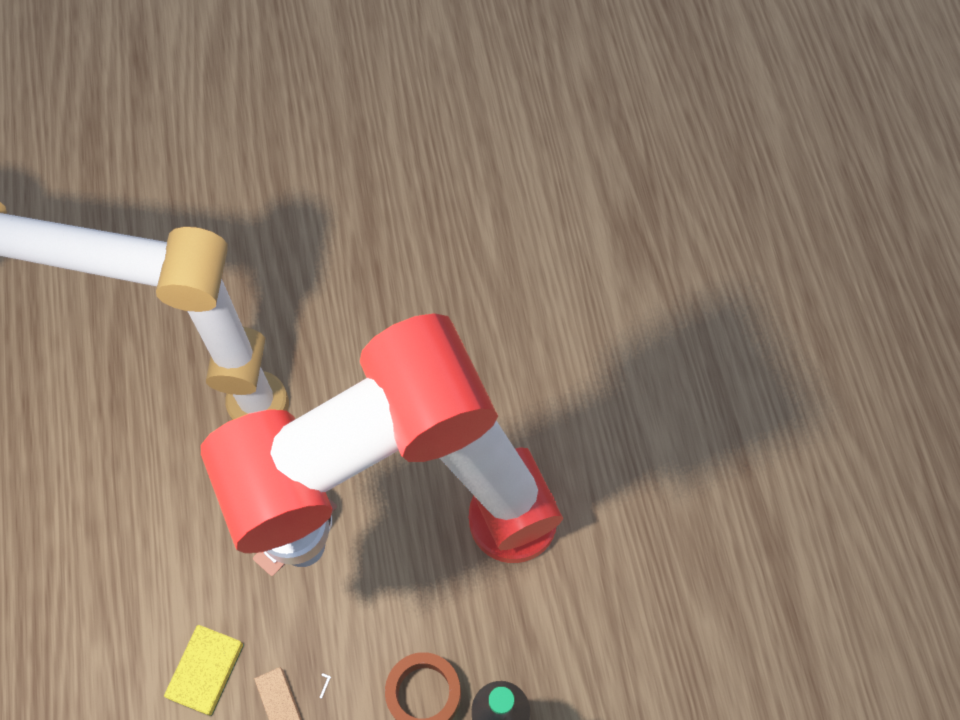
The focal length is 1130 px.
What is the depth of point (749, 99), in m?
2.058
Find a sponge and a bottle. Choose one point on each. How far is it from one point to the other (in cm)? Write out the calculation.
Sponge: pixel (204, 670), depth ≈ 163.2 cm
Bottle: pixel (500, 702), depth ≈ 134.6 cm
Gap across the image ≈ 42.5 cm
Depth gap = 163.2 - 134.6 = 28.6 cm
Total distance = √(gap across the image² + depth gap²) = √(42.5² + 28.6²) = 51.2 cm
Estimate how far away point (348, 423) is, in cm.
111.3
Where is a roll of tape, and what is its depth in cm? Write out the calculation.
Pixel: (416, 664)
Opposite edges: (385, 686), (459, 686)
Size in the image = 459 - 385 = 74 px
Actual size ≈ 10.5 cm
Distance = focal length × actual size / size in the image = 1130 × 10.5 / 74 = 160.3 cm
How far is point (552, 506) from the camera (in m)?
1.603
